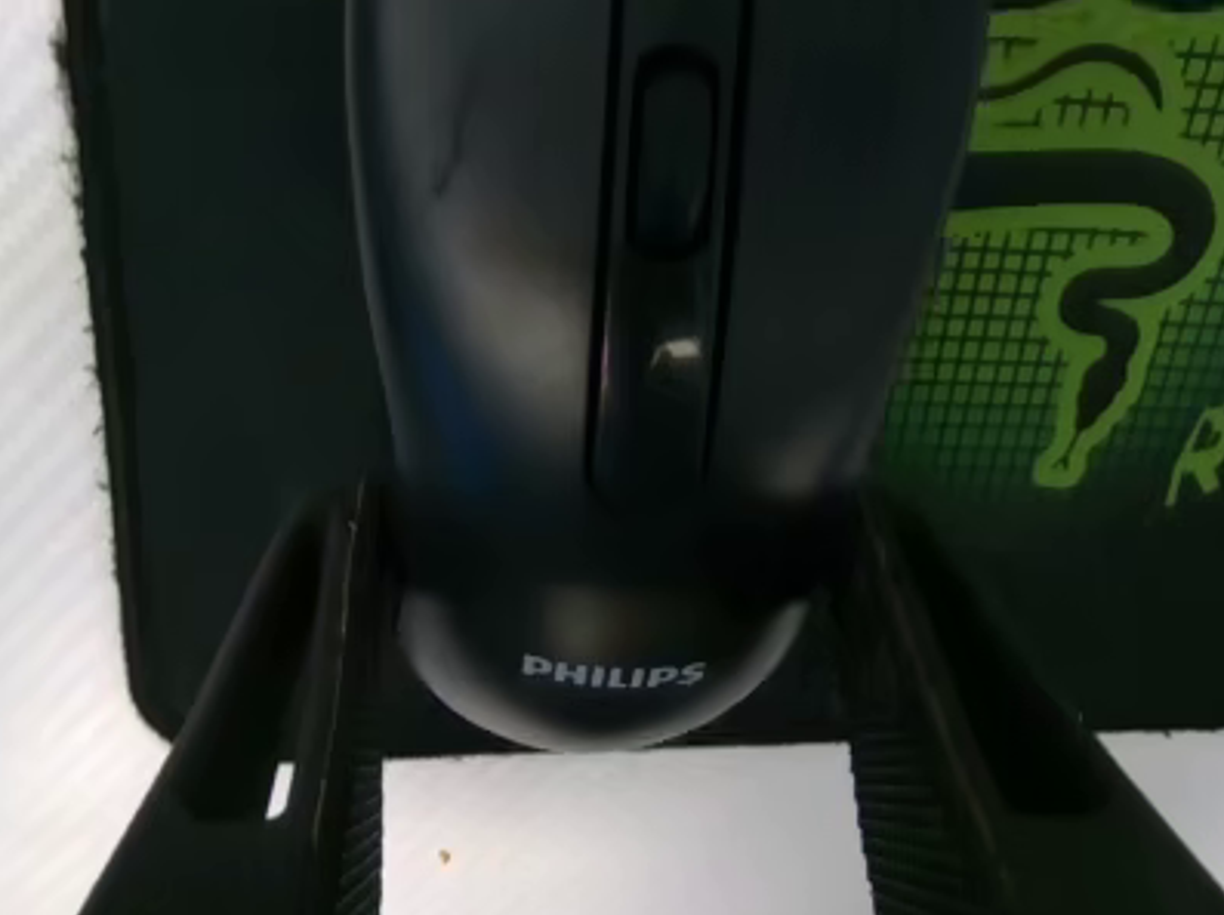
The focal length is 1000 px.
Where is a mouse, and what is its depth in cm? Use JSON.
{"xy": [652, 161], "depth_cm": 8.5}
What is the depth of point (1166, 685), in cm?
20.1
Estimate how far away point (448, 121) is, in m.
0.086
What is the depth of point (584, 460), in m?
0.097
